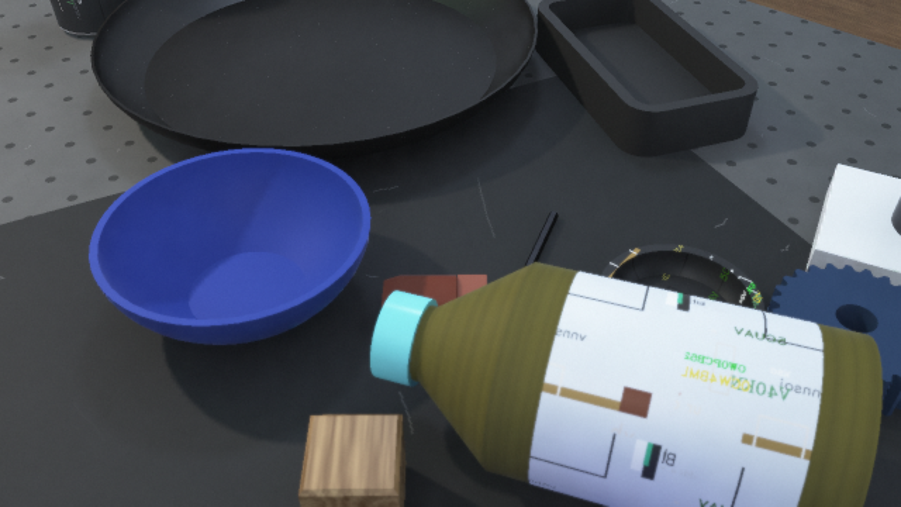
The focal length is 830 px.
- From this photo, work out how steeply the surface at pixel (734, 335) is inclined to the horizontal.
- 2°.
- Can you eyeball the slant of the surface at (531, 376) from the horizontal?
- 44°.
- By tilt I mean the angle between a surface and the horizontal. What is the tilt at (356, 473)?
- 0°.
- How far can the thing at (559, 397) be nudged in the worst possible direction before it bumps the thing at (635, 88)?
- 0.149 m.
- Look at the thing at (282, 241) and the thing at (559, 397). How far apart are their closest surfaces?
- 0.026 m.
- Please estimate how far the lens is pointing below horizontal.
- 41°.
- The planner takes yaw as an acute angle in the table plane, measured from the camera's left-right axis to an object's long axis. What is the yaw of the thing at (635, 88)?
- 72°.
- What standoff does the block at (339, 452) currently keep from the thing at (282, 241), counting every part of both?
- 0.041 m.
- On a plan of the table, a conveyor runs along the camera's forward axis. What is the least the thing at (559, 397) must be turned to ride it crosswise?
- 19°.
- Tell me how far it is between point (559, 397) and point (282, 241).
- 0.172 m.
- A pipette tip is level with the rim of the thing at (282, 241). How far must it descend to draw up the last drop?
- 0.034 m.
